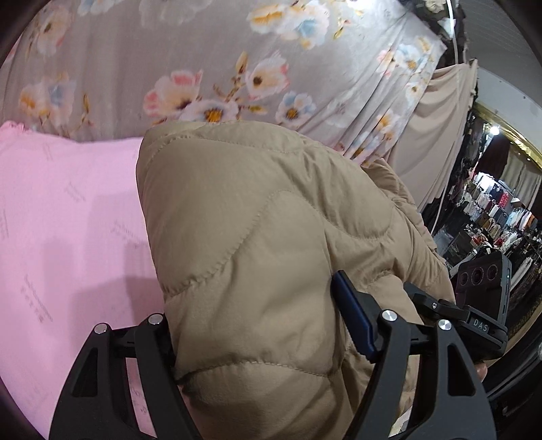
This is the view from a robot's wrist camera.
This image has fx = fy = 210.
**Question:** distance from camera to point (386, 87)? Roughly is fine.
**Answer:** approximately 73 centimeters

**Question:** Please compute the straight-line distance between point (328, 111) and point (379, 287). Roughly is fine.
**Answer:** approximately 84 centimeters

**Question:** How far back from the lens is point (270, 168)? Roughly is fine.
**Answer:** approximately 12 centimeters

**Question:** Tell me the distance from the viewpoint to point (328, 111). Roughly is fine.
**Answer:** approximately 78 centimeters

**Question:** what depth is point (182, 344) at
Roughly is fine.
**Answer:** approximately 6 centimeters

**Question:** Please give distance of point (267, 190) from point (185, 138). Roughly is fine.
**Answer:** approximately 6 centimeters

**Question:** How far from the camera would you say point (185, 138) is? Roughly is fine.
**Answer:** approximately 12 centimeters

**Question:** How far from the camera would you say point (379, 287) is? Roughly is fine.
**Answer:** approximately 13 centimeters

